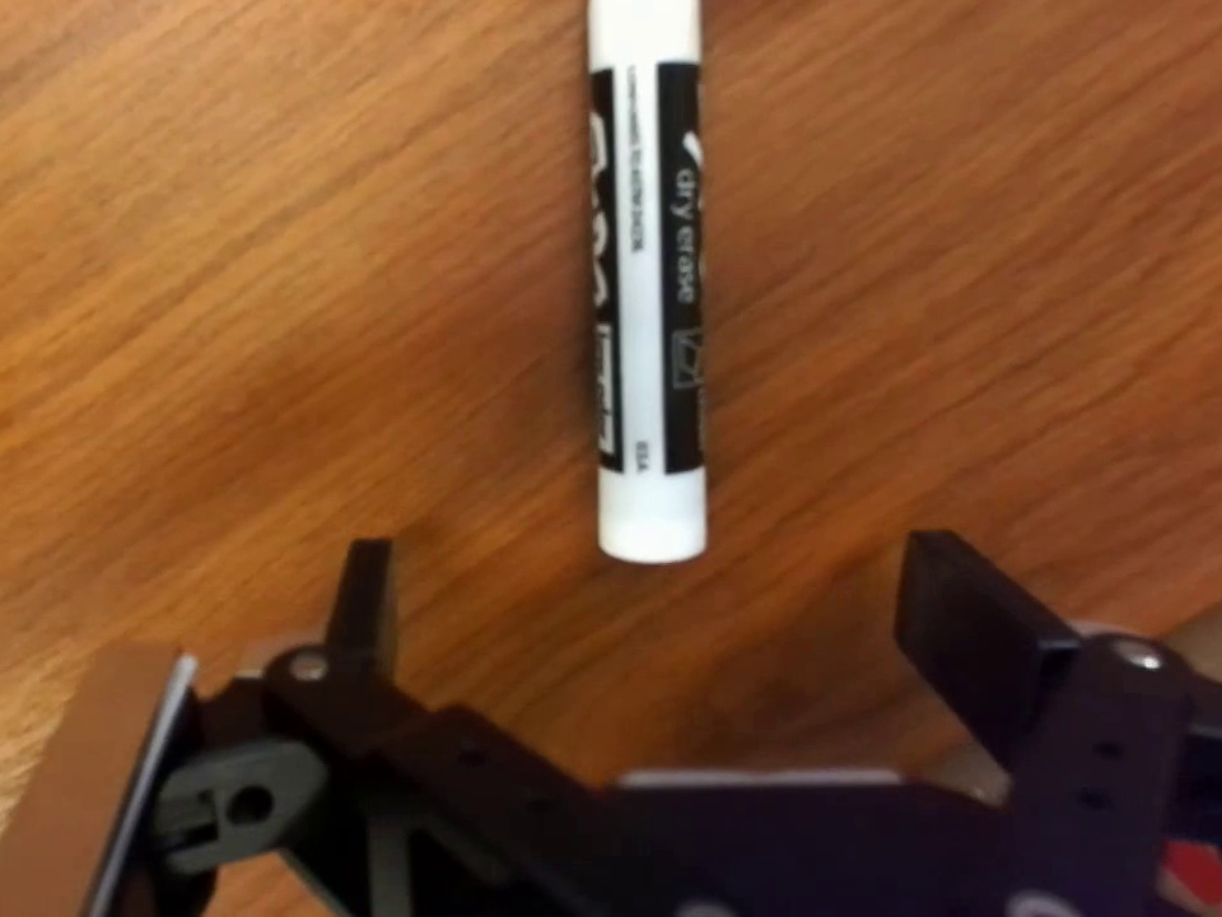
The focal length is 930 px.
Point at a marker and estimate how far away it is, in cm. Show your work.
Location: (651, 513)
Edges: (594, 282), (702, 280)
Span in pixels = sqrt((702 - 594)**2 + (282 - 280)**2) = 108 px
True span ~ 1.8 cm
Distance = focal length * true span / span in pixels = 930 * 1.8 / 108 = 15.5 cm
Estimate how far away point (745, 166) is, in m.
0.159
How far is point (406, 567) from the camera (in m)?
0.178
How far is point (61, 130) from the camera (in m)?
0.160
